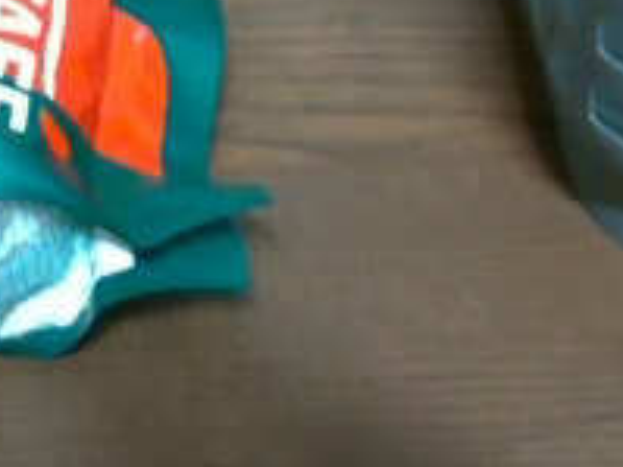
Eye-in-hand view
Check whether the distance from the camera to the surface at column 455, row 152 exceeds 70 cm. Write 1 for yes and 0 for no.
0
